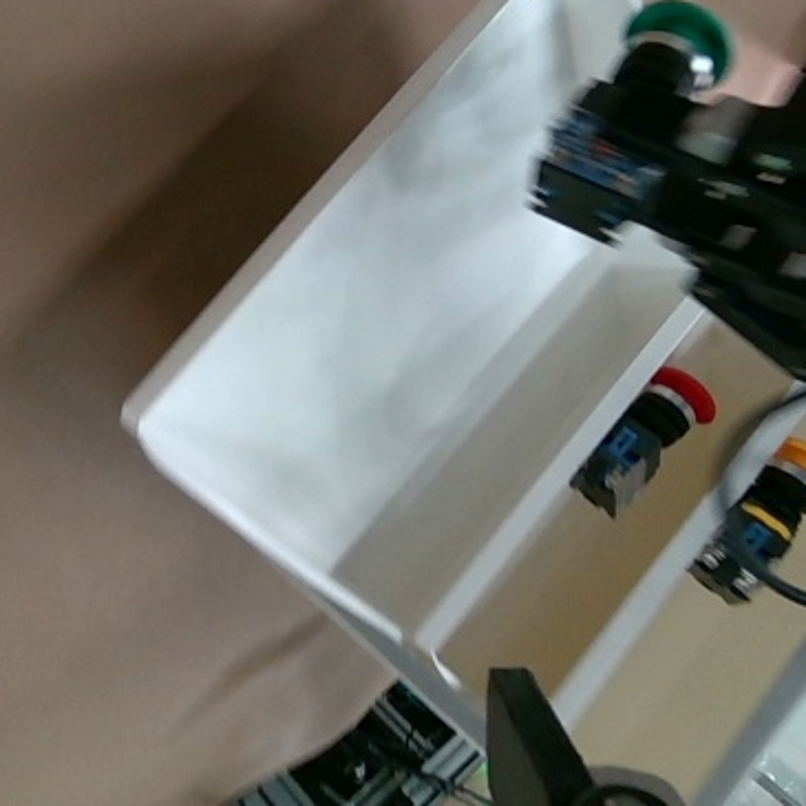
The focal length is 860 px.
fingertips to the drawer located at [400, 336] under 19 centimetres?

Nope.

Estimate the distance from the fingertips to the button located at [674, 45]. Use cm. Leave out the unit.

27.5

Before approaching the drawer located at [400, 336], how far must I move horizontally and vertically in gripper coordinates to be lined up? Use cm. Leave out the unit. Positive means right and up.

6.0, 5.5

